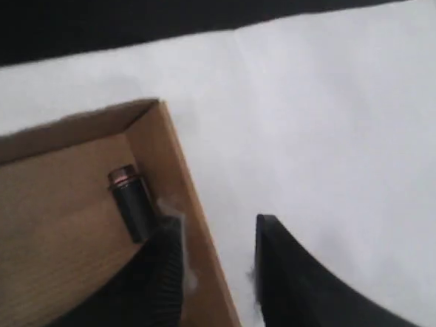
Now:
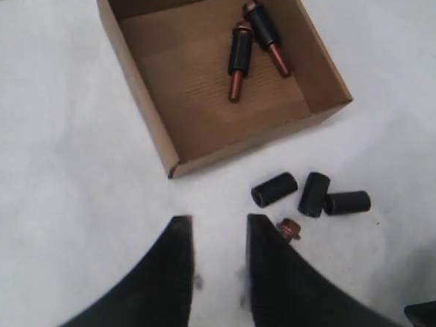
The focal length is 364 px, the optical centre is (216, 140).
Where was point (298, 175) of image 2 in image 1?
out of view
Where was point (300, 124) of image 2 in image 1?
out of view
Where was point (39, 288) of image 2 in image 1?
out of view
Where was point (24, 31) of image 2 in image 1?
out of view
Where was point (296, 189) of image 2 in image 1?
out of view
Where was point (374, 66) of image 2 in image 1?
hidden
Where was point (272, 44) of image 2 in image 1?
hidden
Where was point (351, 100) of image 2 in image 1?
out of view
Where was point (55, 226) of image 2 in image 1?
out of view
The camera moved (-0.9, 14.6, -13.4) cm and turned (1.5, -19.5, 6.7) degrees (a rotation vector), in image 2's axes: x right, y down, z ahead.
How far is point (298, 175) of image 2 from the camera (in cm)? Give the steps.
Same point in image 1: out of view, so can't triangulate
Estimated depth ≈ 30.5 cm
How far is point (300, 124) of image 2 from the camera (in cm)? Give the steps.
Same point in image 1: out of view, so can't triangulate
Estimated depth ≈ 28.7 cm
